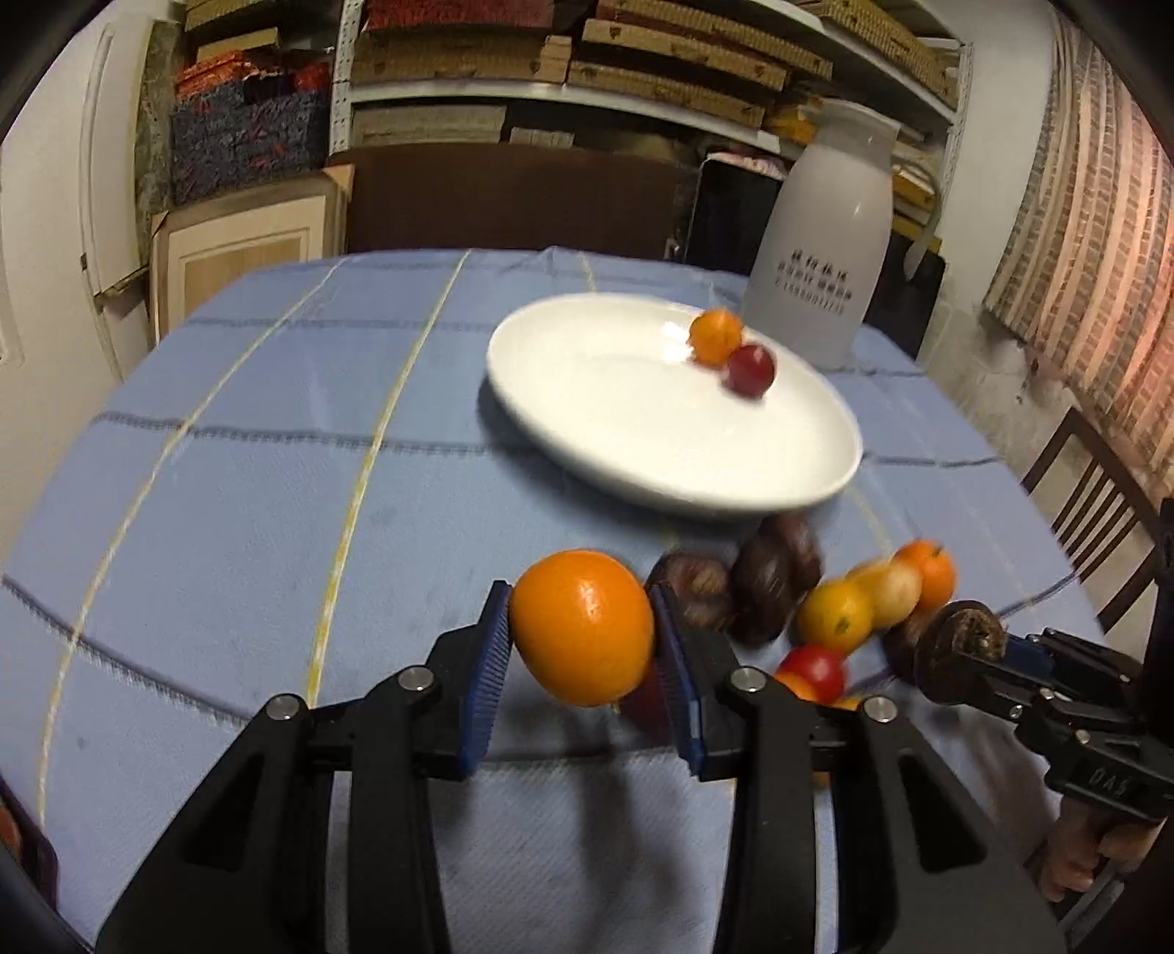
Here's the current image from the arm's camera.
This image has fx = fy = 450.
Q1. Width across the orange fruit at (580,614), please.
A1. The estimated width of the orange fruit at (580,614) is 3.4 centimeters.

Q2. Who's farther from the camera here, the orange fruit at (580,614) or the white jug at (825,243)?
A2. Comparing how far the orange fruit at (580,614) and the white jug at (825,243) are from the camera, the farther is the white jug.

Q3. Measure the straight-line distance from the orange-yellow fruit at (833,617) to the white jug at (825,243).
A3. Between the orange-yellow fruit at (833,617) and the white jug at (825,243), the distance is 36.6 centimeters.

